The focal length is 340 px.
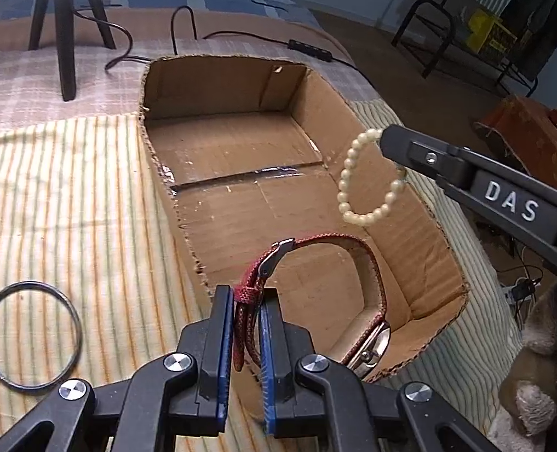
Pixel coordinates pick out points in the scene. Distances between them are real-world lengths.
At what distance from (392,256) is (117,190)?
0.735 ft

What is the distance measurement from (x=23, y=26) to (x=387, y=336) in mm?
529

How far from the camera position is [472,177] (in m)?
0.096

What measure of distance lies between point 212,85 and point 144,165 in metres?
0.096

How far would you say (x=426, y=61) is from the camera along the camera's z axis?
1695 mm

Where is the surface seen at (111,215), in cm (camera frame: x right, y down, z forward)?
(-11.7, -0.6, 21.7)

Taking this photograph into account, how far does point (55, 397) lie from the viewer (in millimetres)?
58

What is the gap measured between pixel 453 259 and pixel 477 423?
0.161 meters

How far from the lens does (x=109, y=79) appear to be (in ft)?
0.976

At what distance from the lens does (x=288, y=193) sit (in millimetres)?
280

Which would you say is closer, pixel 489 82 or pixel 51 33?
pixel 51 33

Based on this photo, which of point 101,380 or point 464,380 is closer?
point 101,380

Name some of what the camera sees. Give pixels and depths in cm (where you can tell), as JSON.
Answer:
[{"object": "cream bead bracelet", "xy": [371, 178]}, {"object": "dark bangle", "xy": [32, 337]}, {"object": "open cardboard box", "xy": [220, 96], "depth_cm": 29.2}, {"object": "red-strapped wristwatch", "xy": [319, 299], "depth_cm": 23.6}, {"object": "striped bedspread", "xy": [34, 206], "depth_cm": 19.7}]

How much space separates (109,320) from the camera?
0.180 m

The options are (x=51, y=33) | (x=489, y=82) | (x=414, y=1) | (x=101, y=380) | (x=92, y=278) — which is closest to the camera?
(x=101, y=380)

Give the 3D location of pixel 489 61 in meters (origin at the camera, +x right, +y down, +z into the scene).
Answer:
(1.412, -1.035, 1.696)

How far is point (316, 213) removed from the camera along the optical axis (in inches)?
11.04

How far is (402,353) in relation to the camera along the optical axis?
18.4 cm
